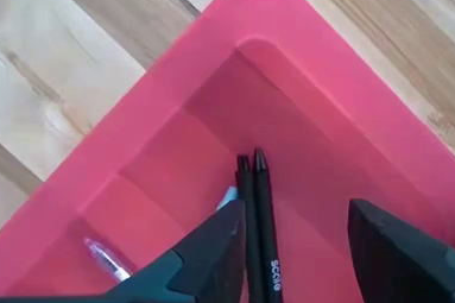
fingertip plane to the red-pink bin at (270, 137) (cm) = 11.3
